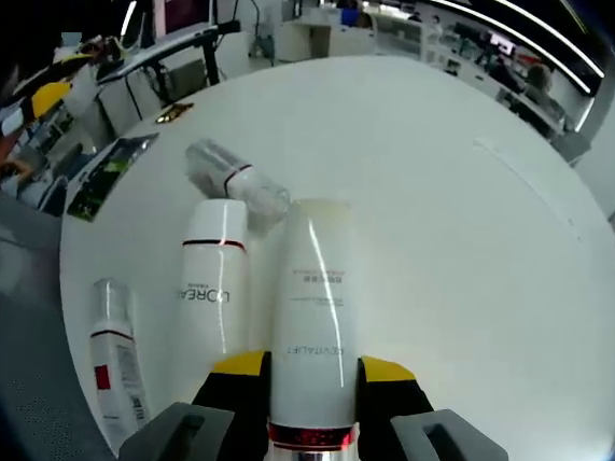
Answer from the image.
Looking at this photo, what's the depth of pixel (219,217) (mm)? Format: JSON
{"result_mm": 133}
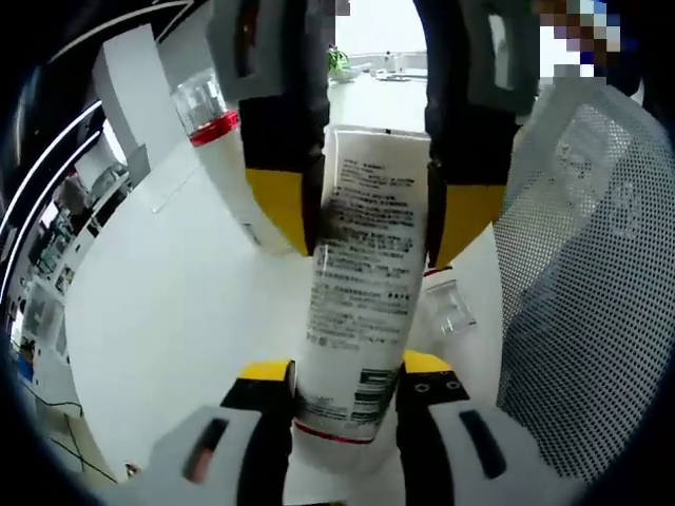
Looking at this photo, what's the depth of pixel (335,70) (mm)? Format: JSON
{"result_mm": 831}
